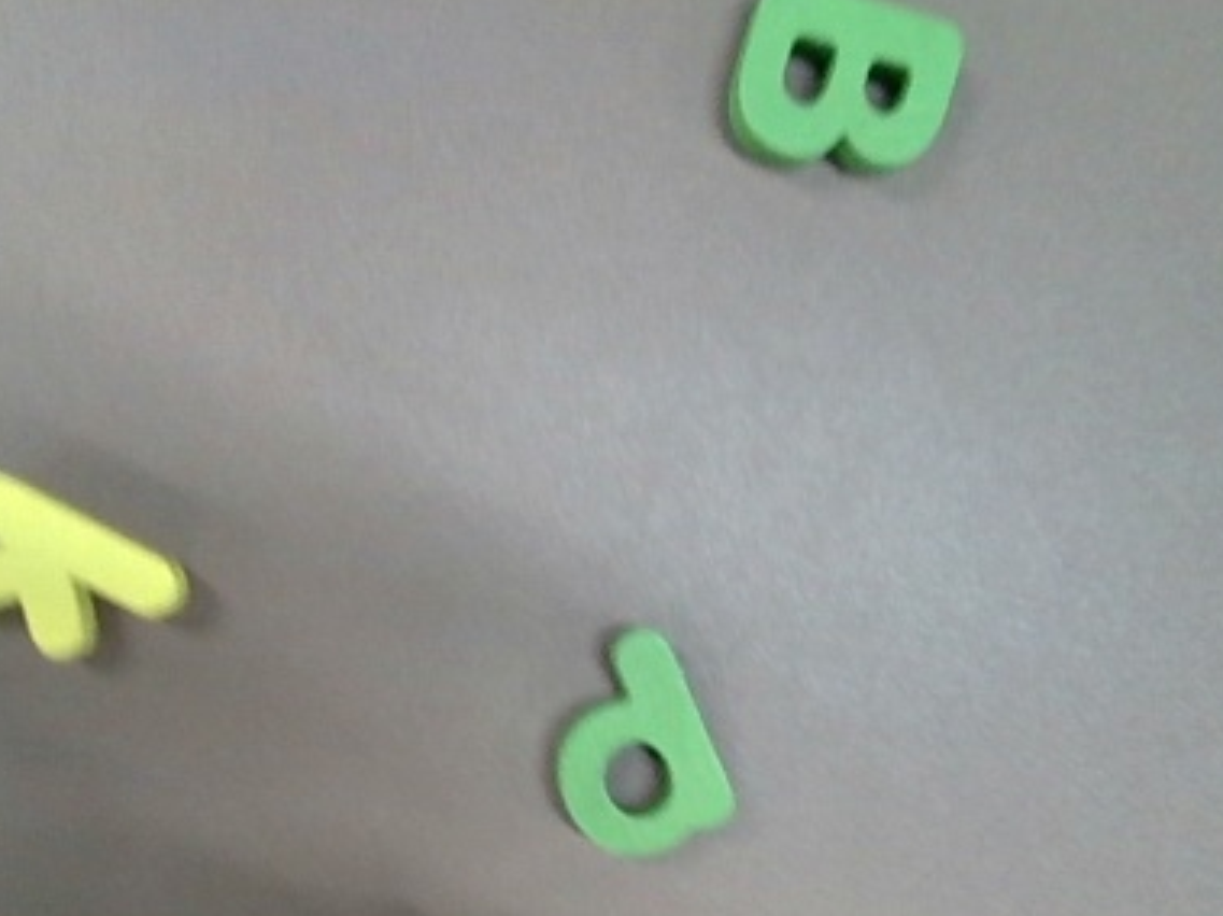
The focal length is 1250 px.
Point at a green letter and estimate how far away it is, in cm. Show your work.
Location: (876, 46)
Edges: (739, 54), (944, 114)
Span in the image = √((944 − 739)² + (114 − 54)²) = 214 px
True span ≈ 3.1 cm
Depth = focal length × true span ÷ span in the image = 1250 × 3.1 ÷ 214 = 18.1 cm
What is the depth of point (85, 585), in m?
0.184
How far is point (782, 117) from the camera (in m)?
0.181
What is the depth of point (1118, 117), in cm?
18.8
